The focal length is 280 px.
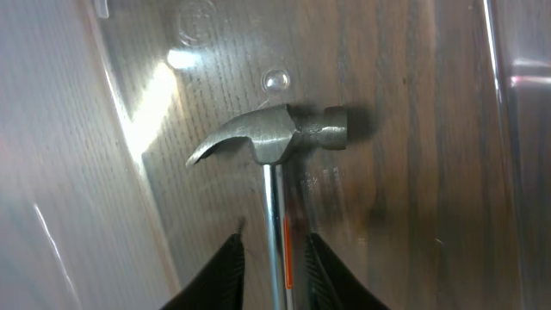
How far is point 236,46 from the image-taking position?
0.397ft

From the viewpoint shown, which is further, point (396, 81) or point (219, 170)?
point (219, 170)

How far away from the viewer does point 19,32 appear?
0.465ft

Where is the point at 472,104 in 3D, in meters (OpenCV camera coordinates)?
(0.077, -0.019, 0.107)

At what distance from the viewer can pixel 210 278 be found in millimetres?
66

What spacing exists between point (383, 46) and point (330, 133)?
1.60 inches

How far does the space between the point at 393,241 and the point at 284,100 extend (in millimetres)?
79

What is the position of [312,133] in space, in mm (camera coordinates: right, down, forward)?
(16, -8, 112)

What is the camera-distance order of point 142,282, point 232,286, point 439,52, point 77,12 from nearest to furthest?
1. point 232,286
2. point 439,52
3. point 77,12
4. point 142,282

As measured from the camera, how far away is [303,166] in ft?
0.412

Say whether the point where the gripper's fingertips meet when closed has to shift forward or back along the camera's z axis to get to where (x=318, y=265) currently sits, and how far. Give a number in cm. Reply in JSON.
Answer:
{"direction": "back", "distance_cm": 2.3}

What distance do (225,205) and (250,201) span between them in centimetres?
1.4

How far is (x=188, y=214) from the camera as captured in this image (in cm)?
14.4

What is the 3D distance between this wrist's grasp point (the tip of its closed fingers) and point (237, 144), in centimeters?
5.5

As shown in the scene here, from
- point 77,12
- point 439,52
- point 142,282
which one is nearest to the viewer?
point 439,52

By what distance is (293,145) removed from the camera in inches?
4.40

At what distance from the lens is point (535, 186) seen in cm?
10.9

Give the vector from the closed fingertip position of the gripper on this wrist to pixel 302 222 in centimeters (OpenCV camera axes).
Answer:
(1.4, -0.2, 3.7)

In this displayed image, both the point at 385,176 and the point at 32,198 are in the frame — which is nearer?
the point at 385,176

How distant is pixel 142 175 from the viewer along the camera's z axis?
14.4 cm

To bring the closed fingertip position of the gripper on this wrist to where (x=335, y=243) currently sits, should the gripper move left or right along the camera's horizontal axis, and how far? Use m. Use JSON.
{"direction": "right", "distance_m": 0.029}

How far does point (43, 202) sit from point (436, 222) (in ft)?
0.687

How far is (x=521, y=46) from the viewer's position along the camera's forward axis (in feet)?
0.330

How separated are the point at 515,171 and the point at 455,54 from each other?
0.171ft

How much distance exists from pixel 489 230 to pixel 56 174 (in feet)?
0.713

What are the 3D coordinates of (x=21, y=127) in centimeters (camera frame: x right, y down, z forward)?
(-14.0, -1.5, 15.4)

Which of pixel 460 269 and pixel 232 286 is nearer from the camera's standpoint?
pixel 232 286
